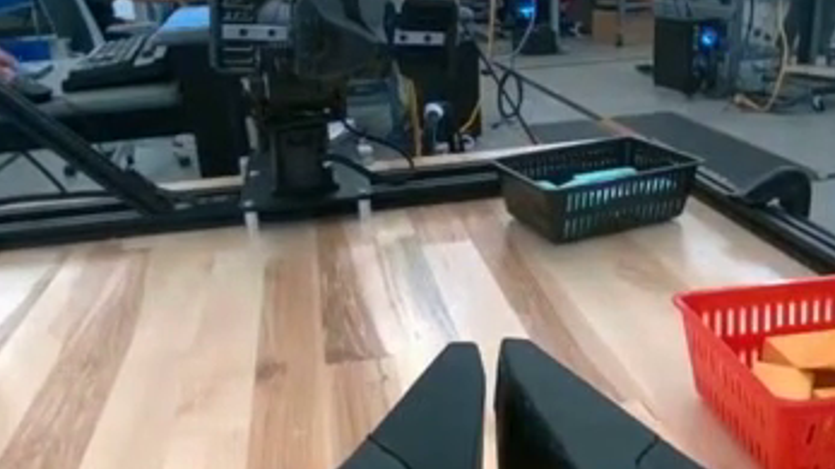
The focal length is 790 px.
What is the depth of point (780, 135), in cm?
370.6
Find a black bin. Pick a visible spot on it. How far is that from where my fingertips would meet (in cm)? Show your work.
Where the fingertips would meet: at (488, 377), depth ~ 10.9 cm
Black bin: at (593, 210), depth ~ 67.0 cm
Forward = object depth - fingertip depth = 67.0 - 10.9 = 56.1 cm
Right of the fingertips ~ 14.3 cm
Down from the fingertips ~ -4.6 cm
Total distance = sqrt(forward**2 + right**2 + down**2) = sqrt(56.1**2 + 14.3**2 + (-4.6)**2) = 58.1 cm
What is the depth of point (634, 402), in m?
0.430
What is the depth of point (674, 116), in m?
3.623
